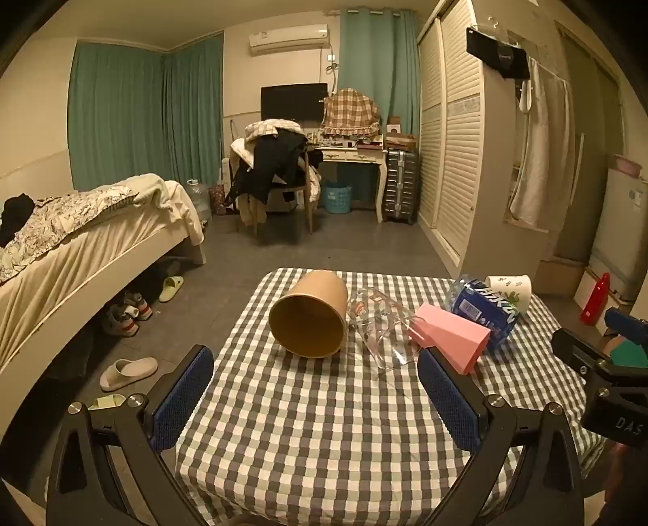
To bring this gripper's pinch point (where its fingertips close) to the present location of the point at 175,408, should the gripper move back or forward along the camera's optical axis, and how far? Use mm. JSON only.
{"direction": "back", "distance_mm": 62}

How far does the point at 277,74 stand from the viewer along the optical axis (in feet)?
6.806

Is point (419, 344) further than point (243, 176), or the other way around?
point (243, 176)

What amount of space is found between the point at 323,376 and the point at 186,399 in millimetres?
206

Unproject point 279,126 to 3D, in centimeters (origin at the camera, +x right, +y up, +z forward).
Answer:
(-23.5, 100.2, 143.2)

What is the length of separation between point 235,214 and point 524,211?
2.607 meters

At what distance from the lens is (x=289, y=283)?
434 mm

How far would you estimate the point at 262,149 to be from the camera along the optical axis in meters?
1.417

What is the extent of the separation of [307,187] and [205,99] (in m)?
2.165

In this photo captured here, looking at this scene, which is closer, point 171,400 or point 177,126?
point 171,400

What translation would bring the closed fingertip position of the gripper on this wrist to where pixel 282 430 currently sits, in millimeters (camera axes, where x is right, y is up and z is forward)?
(-31, -112, 75)

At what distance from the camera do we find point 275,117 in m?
2.314

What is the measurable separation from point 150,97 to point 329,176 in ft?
8.791

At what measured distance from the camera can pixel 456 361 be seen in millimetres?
232

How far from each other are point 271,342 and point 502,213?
4.425 feet

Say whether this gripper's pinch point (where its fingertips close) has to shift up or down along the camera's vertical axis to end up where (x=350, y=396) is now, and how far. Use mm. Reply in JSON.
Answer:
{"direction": "down", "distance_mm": 92}

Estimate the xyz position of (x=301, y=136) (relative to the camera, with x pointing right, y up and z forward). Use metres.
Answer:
(-0.092, 0.989, 1.548)

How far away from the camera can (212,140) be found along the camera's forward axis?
2.649 metres

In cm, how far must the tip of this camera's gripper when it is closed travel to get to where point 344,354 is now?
17.9

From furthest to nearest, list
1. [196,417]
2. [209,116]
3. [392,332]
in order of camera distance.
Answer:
[209,116], [392,332], [196,417]

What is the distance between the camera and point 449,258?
1472mm

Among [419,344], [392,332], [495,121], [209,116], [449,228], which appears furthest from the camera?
[209,116]

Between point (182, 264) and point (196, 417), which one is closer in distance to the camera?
point (196, 417)

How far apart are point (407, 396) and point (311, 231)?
1888 mm

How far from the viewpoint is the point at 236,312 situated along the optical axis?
46.38 inches

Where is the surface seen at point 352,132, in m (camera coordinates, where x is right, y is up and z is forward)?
(0.371, 1.417, 2.127)

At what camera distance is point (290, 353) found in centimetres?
29.5
